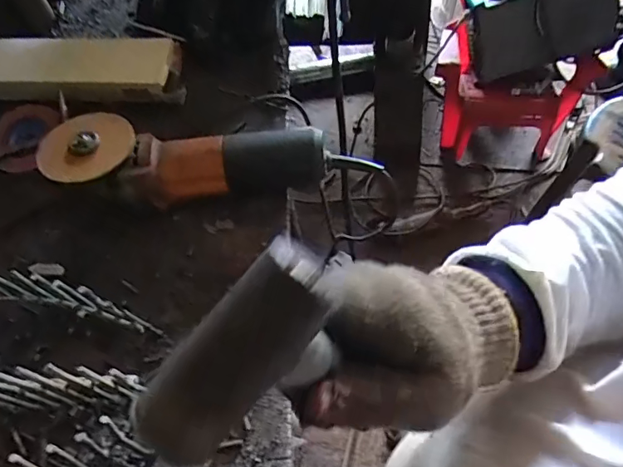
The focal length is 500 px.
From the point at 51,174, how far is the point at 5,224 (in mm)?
140

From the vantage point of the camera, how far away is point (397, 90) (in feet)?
4.802

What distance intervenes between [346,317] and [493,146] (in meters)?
1.502

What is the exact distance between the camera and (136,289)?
0.505 meters

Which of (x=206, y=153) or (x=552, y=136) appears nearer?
(x=206, y=153)

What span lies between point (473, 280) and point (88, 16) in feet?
2.348

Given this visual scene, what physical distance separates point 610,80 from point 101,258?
1539 millimetres

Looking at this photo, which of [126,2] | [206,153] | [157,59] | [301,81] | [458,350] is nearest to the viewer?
[458,350]

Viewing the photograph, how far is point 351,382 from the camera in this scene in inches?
8.03

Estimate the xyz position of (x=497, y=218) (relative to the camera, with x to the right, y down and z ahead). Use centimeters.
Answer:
(55.9, -4.6, 149.1)

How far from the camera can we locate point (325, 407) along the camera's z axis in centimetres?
19.8

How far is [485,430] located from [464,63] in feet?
4.594

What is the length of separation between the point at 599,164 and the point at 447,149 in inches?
22.09

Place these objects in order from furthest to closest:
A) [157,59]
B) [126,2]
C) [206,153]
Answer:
[126,2] → [157,59] → [206,153]

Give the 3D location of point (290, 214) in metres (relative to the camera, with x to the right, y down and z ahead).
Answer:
(-0.023, -0.020, 0.544)

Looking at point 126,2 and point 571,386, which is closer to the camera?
point 571,386

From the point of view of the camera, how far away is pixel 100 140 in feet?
1.614

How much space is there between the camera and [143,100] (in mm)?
634

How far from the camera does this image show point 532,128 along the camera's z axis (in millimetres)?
1523

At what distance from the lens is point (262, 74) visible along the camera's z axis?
2.029 feet

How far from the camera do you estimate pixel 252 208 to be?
0.539 m

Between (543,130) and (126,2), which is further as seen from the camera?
(543,130)

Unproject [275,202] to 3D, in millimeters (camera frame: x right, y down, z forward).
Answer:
(-39, -34, 542)
